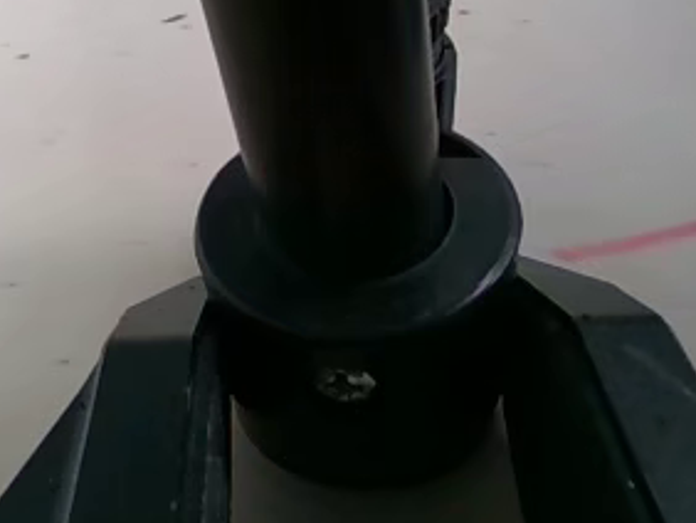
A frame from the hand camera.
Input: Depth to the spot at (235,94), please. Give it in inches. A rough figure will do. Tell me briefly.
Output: The camera is separated from the spot at (235,94) by 3 inches.
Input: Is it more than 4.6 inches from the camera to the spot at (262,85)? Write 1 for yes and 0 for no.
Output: 0
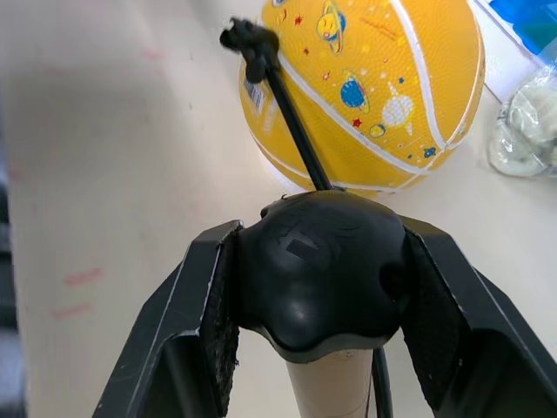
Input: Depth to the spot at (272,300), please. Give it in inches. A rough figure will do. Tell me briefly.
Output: The camera is separated from the spot at (272,300) by 3 inches.
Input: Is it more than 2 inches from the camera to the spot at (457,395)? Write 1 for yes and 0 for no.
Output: 1
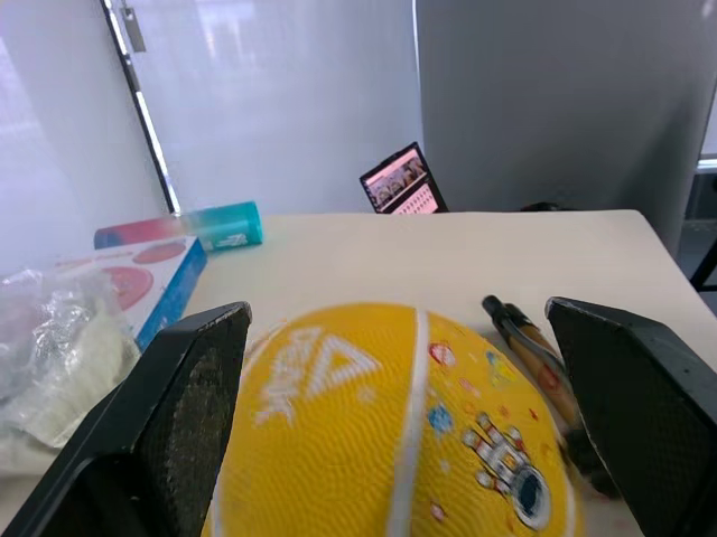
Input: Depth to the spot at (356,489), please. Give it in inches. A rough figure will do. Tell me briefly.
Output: The camera is separated from the spot at (356,489) by 5 inches.
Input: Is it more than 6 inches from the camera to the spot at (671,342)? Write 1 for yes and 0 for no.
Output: 0
